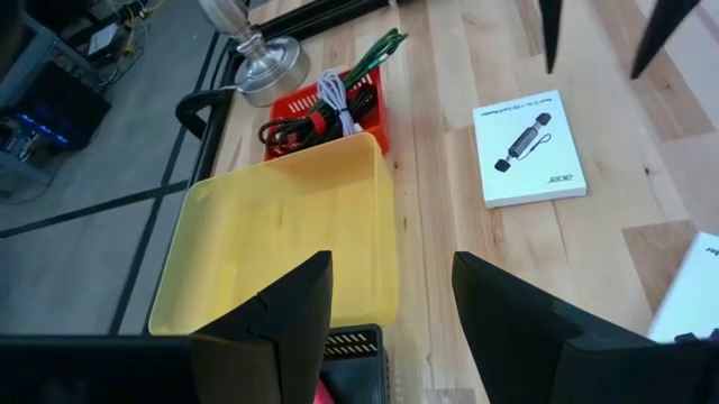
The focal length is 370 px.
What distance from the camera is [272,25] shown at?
2.206 feet

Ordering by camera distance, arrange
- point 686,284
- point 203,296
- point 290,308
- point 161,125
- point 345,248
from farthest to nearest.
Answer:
point 161,125 → point 203,296 → point 345,248 → point 686,284 → point 290,308

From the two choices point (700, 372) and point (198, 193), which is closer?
point (700, 372)

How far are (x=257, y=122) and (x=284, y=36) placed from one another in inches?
7.11

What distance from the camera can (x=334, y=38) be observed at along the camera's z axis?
1.989ft

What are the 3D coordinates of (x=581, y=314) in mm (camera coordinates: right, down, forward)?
(41, 20, 67)

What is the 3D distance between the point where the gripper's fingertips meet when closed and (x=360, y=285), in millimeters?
264

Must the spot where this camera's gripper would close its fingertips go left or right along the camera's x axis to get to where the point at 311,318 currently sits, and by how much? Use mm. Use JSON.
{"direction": "left", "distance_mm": 21}

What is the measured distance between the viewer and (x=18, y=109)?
8.303 feet

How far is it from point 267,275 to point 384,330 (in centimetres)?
16.0

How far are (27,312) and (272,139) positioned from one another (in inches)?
102.74

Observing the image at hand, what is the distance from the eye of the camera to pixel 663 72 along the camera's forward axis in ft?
1.124

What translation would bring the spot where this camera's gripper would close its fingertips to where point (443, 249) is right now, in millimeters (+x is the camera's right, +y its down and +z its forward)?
(68, 23, 239)

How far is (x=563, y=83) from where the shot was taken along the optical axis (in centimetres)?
38.2

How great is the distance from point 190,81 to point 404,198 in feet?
9.355

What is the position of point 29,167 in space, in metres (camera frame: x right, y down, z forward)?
(-2.595, -0.296, 2.811)

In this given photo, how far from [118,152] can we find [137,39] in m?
1.695

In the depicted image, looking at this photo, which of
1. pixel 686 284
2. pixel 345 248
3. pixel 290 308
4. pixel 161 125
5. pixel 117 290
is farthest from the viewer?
pixel 161 125

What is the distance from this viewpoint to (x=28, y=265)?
2.384 metres

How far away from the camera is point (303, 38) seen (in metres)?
0.642

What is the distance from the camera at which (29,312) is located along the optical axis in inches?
83.24

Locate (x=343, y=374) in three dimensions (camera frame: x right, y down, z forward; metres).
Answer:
(-0.017, 0.151, 0.325)

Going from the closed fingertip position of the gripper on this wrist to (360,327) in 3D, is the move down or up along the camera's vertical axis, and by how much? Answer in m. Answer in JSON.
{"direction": "down", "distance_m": 0.076}

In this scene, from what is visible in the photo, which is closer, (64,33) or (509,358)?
(509,358)

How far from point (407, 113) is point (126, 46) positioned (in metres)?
4.236

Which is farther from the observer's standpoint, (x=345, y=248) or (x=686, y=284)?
(x=345, y=248)

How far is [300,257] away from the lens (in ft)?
1.356
